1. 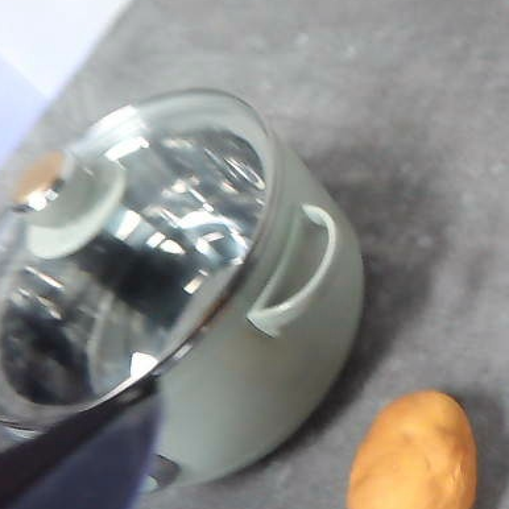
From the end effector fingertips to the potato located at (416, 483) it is 18.0 cm.
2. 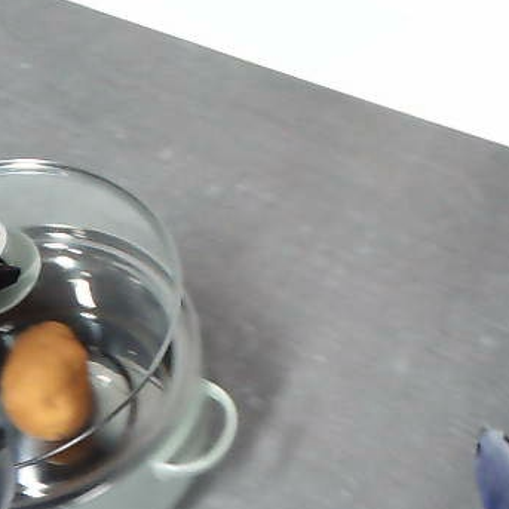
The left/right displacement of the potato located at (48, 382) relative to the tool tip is 14.2 cm left.
